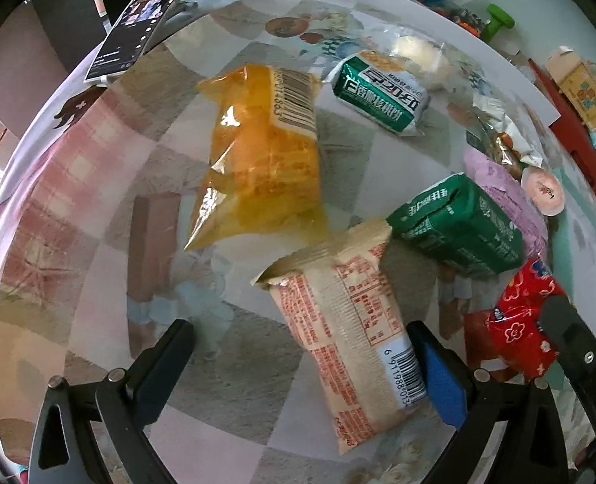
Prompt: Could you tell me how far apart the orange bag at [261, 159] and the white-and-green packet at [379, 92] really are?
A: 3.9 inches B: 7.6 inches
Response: A

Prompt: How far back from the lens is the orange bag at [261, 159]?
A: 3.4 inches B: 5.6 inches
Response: A

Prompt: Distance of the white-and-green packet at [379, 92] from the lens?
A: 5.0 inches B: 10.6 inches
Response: A

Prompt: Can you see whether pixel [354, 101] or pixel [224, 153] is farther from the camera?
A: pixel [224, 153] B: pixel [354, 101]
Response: B

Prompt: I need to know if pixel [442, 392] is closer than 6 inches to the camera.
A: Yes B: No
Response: A

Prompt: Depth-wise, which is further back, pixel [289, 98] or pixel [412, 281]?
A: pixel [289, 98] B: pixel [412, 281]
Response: B

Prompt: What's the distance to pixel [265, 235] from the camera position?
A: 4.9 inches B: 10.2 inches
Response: A

